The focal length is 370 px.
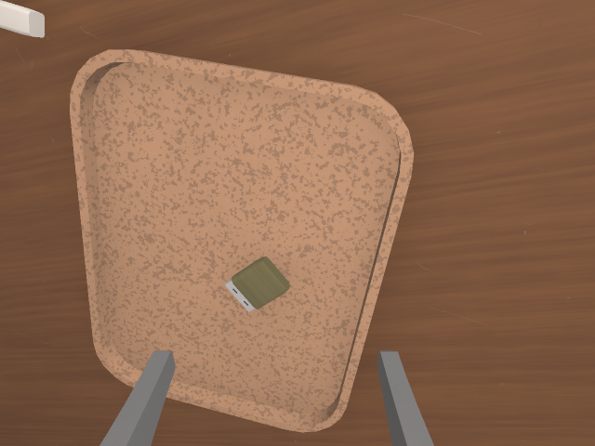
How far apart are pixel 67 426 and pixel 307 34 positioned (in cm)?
42.0

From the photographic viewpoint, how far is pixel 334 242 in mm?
238

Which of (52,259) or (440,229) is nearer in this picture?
(440,229)

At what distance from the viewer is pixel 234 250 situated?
0.834 ft

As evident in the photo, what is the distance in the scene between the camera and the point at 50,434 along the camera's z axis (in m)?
0.382

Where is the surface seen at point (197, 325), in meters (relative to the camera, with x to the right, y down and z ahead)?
(-0.077, 0.079, 0.286)

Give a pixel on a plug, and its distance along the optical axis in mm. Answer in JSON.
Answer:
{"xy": [257, 284], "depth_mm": 250}

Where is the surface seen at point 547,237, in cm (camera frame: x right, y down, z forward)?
(14.5, 0.8, 21.6)

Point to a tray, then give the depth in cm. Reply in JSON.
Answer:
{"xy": [226, 207], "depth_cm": 24.3}

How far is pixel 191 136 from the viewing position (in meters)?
0.228

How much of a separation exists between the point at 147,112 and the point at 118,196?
6.4cm

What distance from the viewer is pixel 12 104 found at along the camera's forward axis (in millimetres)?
246

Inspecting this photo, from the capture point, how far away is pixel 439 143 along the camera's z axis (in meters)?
0.207

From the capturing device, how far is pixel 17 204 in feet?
0.908

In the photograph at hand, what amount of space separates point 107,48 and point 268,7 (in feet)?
0.330

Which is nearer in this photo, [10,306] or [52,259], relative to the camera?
[52,259]

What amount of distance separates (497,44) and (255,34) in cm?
12.5

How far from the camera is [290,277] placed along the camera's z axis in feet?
0.834

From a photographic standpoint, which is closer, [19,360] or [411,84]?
[411,84]
